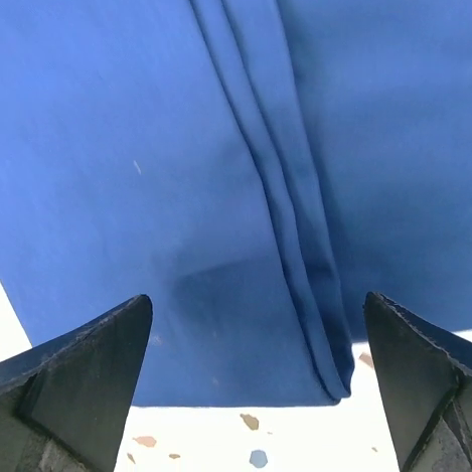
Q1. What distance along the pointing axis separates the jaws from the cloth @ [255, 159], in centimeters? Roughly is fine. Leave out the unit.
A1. 3

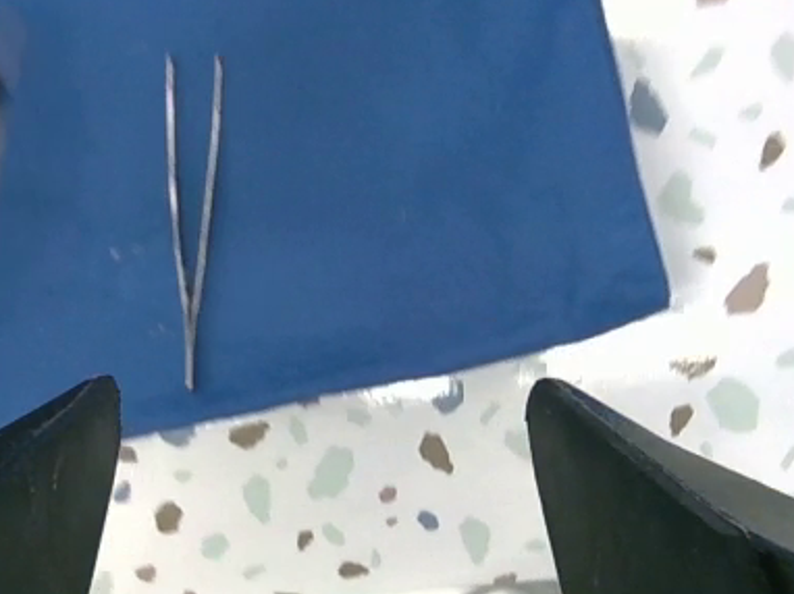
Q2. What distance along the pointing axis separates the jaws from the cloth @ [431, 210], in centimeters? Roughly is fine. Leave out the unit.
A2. 15

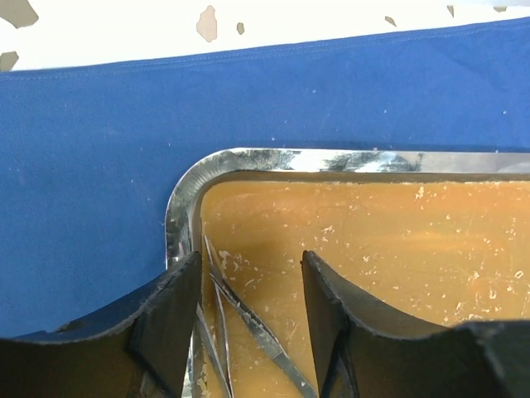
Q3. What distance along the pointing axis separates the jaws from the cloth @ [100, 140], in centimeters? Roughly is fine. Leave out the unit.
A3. 5

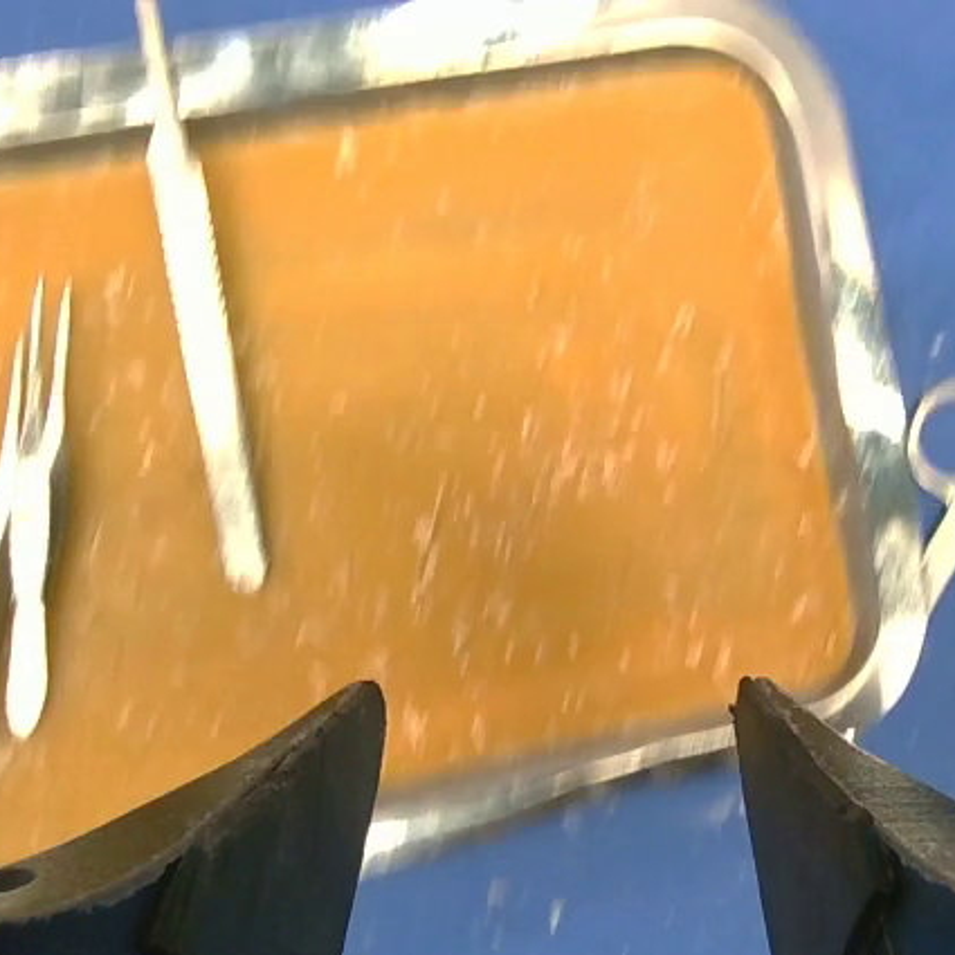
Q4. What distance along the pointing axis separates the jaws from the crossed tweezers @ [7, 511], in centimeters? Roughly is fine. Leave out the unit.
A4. 6

